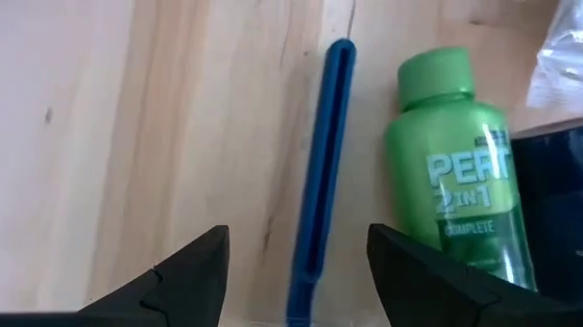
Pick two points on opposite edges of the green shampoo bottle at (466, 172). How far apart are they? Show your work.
Actual size ≈ 3.5 cm
Edges: (392, 185), (513, 164)
Size in pixels = sqrt((513 - 392)^2 + (185 - 164)^2) = 123 px
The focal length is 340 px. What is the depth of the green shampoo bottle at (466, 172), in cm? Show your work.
Depth = focal length * actual size / size in pixels = 340 * 3.5 / 123 = 9.7 cm
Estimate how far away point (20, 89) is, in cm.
12.7
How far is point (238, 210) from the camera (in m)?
0.122
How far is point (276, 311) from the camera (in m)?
0.118
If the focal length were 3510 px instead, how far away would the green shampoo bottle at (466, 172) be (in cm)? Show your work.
Depth = focal length * actual size / size in pixels = 3510 * 3.5 / 123 = 99.9 cm
